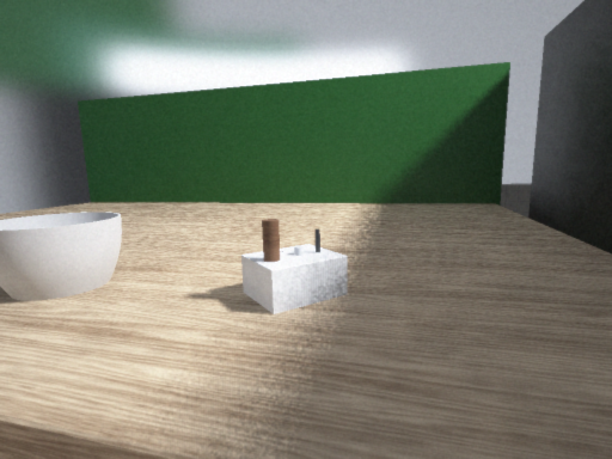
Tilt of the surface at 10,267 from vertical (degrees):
13°
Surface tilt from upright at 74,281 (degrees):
22°
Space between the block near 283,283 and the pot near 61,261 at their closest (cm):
16.1 cm
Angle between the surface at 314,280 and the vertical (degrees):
0°
